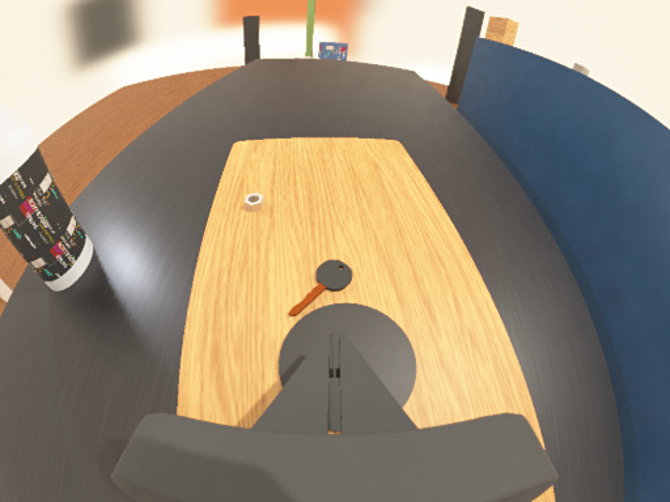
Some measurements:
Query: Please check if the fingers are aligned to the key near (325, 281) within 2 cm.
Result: Yes.
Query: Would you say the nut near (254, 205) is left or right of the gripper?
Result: Left.
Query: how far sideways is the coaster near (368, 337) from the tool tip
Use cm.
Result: 2.1 cm right.
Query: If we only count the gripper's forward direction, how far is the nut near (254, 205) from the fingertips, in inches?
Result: 4.8 in.
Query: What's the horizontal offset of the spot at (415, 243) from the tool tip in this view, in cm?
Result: 7.1 cm right.
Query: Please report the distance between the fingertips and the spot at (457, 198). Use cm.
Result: 23.0 cm.
